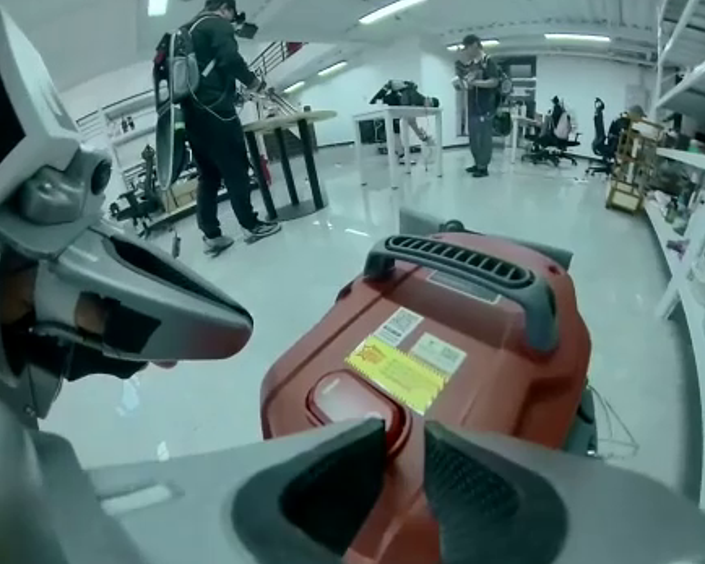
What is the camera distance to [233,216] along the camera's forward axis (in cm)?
261.7

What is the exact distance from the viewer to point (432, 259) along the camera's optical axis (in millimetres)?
148

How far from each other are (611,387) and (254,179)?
4613 millimetres

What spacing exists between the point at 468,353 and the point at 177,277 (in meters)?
0.17

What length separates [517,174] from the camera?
2504 millimetres

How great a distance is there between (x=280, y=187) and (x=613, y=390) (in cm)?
402.6

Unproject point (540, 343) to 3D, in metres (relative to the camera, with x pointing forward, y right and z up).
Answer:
(0.108, 0.103, -0.034)

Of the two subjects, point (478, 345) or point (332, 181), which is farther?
point (332, 181)

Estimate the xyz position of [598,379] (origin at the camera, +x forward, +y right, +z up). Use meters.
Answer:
(0.407, 0.633, -0.252)

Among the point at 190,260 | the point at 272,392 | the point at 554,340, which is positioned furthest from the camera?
the point at 190,260

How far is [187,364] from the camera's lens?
82.3cm

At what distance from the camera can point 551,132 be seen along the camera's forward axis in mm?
2882

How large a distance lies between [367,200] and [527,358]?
6.985 feet

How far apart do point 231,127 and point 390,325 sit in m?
1.71

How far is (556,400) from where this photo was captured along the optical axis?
0.319 ft

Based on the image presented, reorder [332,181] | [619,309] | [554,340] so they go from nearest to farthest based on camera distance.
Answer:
[554,340]
[619,309]
[332,181]

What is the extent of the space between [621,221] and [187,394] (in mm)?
2651

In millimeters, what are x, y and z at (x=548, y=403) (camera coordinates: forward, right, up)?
(97, 105, -67)

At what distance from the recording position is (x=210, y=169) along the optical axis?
1.51m

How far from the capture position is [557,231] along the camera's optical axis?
111.8 centimetres

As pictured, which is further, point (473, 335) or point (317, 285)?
point (317, 285)

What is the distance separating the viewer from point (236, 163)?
1.46 metres

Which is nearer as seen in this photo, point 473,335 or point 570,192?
point 473,335
